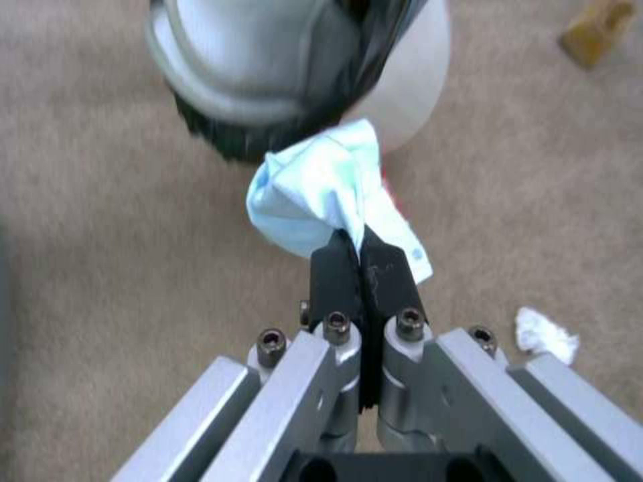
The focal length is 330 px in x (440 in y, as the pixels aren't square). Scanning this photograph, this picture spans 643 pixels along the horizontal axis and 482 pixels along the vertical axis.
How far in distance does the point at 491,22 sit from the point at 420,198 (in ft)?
1.49

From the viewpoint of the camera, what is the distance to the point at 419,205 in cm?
52.6

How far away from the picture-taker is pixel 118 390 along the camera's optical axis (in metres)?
0.36

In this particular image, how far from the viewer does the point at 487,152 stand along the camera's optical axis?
1.961 ft

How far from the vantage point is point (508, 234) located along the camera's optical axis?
1.768 feet

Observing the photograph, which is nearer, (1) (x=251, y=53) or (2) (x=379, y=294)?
(2) (x=379, y=294)

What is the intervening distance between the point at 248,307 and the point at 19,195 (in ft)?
1.01

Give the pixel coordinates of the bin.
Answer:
[402, 88]

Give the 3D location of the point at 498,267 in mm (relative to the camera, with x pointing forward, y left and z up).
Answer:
(512, -278, -29)

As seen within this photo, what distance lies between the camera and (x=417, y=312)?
95mm

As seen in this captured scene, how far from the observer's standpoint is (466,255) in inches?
20.04

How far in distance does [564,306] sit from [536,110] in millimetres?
327

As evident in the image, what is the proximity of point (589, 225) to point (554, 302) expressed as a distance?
163mm

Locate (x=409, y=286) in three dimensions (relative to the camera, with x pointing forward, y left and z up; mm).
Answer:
(107, -29, -11)

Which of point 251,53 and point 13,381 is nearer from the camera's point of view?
point 251,53

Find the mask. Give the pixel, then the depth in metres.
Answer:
[322, 194], 0.130 metres

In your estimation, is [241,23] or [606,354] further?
[606,354]

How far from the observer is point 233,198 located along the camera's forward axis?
0.47 m

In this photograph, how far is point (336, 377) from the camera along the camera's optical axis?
87 mm
